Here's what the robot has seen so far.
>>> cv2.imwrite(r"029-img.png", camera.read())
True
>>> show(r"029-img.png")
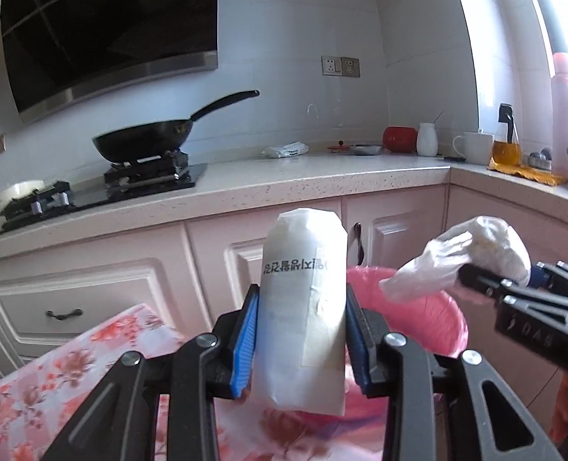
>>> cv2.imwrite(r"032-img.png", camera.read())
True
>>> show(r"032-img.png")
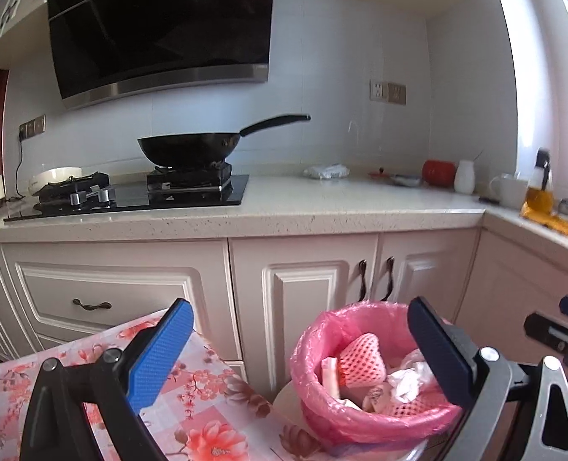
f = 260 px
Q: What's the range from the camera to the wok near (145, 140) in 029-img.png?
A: About 21.6 in.
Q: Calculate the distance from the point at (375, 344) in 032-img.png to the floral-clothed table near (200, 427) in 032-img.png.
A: About 11.3 in.
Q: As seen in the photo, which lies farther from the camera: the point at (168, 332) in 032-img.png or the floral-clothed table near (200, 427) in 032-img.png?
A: The floral-clothed table near (200, 427) in 032-img.png.
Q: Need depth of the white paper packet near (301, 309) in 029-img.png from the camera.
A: About 4.0 in.
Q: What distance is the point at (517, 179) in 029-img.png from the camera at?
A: About 14.1 in.
